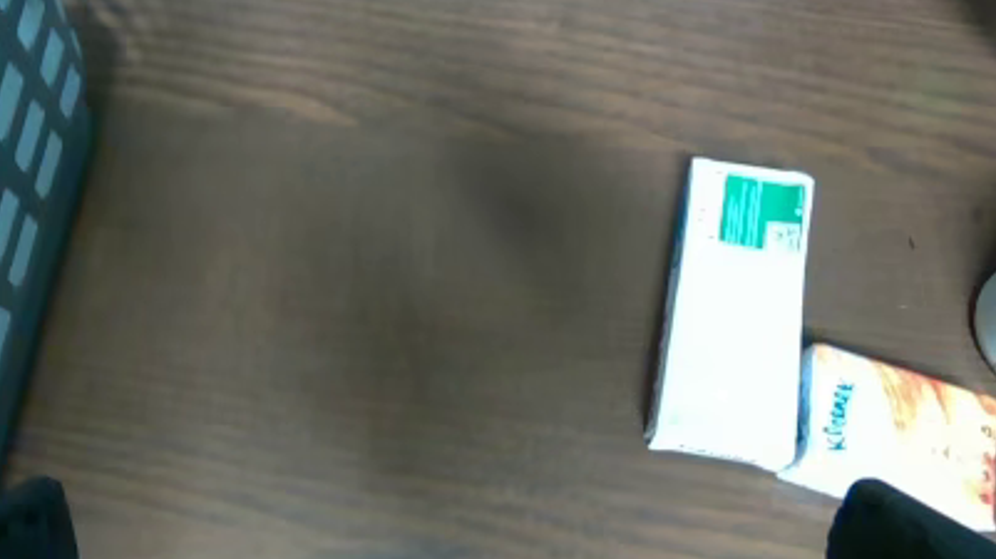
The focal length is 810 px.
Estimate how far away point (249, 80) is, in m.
0.385
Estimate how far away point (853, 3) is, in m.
0.408
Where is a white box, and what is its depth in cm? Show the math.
Position in the image: (724, 418)
Endpoints: (666, 304), (801, 324)
Apparent size = sqrt((801 - 666)^2 + (324 - 304)^2) = 136 px
Actual size: about 5.2 cm
Distance = focal length * actual size / apparent size = 810 * 5.2 / 136 = 31.0 cm
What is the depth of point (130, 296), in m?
0.342
